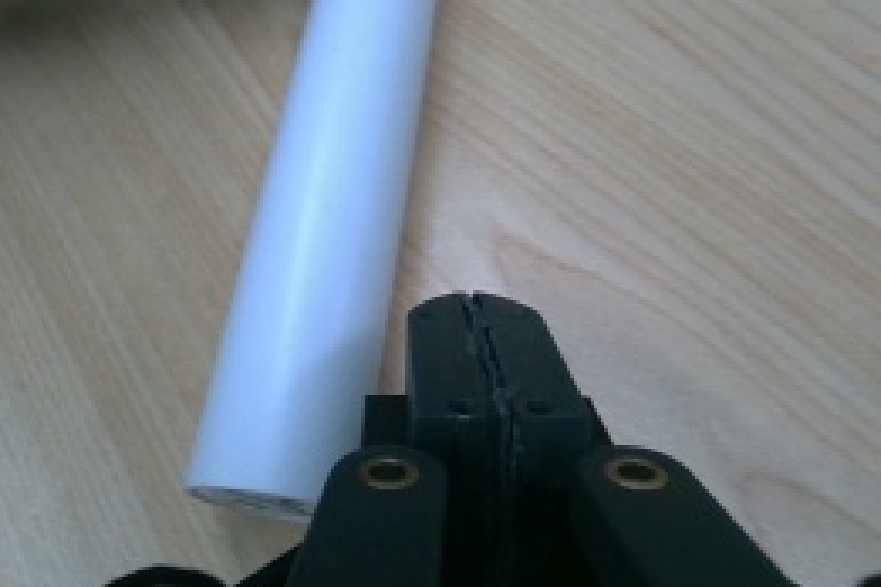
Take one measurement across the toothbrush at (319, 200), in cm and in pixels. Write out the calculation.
Real span ≈ 2.4 cm
Opposite edges: (264, 186), (401, 221)
Span in the image = √((401 - 264)² + (221 - 186)²) = 141 px
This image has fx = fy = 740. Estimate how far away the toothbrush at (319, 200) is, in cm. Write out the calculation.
Distance from the camera = focal length × real span / span in the image = 740 × 2.4 / 141 = 12.6 cm
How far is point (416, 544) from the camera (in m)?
0.06
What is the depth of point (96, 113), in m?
0.17
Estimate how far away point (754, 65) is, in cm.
14.3
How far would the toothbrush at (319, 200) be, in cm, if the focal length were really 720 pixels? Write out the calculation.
Distance from the camera = focal length × real span / span in the image = 720 × 2.4 / 141 = 12.3 cm
